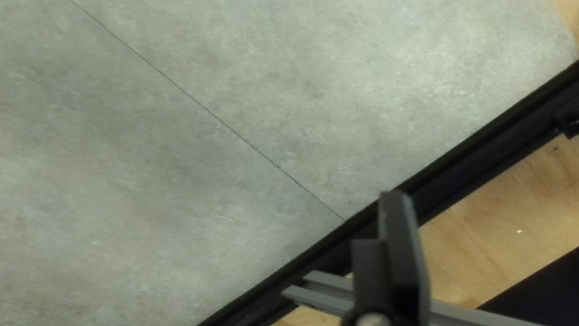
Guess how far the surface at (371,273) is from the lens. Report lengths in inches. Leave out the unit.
5.0
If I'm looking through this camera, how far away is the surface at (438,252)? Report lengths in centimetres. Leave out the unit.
37.4
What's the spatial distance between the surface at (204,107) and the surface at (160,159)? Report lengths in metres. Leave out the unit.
0.037
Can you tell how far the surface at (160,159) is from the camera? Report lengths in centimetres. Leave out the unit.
30.3
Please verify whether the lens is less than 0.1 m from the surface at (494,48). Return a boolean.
false
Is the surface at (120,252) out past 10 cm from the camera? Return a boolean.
true
